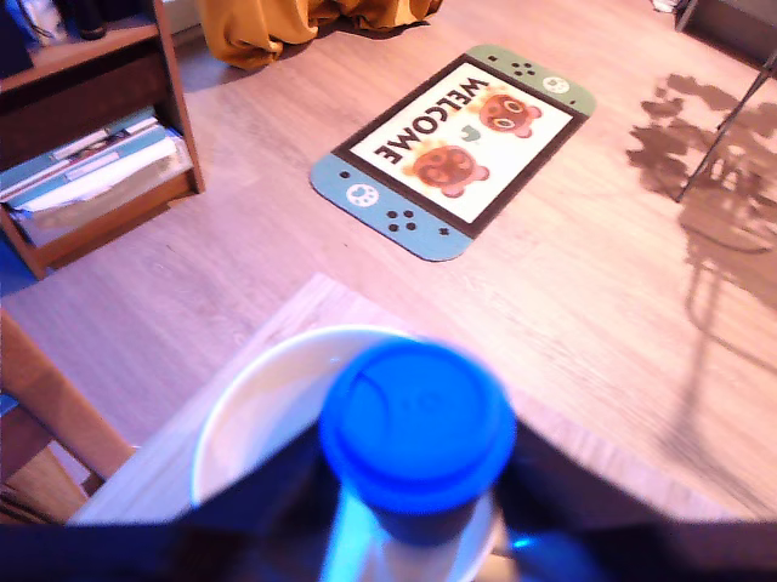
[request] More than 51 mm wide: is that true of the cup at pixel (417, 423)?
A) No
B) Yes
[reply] A)
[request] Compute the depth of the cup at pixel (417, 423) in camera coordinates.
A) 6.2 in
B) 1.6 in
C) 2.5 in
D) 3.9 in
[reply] D)
